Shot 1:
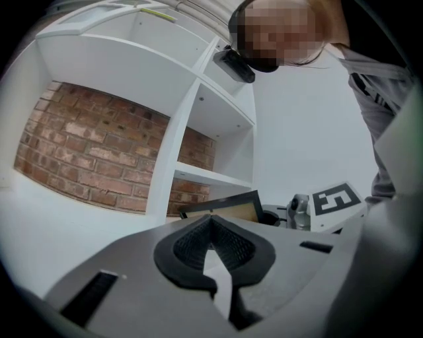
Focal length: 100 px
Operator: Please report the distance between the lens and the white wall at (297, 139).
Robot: around 0.488 meters
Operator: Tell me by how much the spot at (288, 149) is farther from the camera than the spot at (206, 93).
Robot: around 0.211 meters
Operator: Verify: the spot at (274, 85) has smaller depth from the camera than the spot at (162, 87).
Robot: no
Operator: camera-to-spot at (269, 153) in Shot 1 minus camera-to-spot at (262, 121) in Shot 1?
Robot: around -0.101 meters
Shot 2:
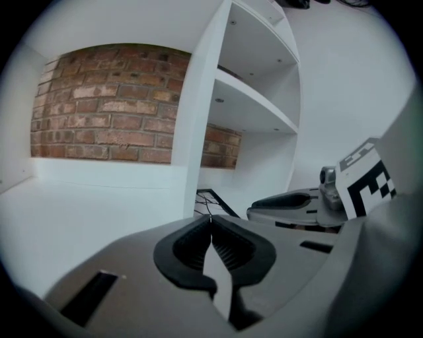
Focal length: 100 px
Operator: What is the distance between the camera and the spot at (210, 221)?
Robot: around 0.095 meters
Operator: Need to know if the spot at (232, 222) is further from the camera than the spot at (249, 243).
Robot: yes
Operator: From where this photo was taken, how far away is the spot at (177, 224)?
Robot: around 0.078 meters
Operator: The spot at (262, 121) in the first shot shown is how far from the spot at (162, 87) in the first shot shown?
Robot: around 0.748 meters
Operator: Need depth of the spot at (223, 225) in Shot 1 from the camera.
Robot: around 0.082 meters
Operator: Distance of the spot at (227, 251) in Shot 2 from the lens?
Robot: around 0.074 meters
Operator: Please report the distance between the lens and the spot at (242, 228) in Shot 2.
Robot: around 0.072 meters
